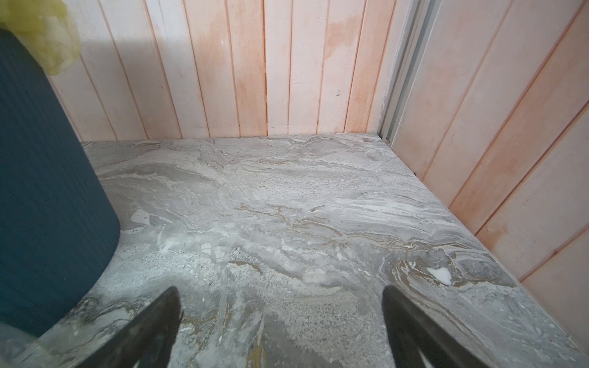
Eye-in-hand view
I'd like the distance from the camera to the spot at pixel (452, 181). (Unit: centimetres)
around 34.7cm
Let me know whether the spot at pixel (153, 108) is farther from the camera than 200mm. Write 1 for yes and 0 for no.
1
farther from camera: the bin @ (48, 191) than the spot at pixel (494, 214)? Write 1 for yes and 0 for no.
0
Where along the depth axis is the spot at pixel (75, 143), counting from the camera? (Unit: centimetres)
around 19.2cm
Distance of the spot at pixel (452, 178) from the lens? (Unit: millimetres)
around 346mm
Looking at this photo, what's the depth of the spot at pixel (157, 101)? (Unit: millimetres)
around 440mm
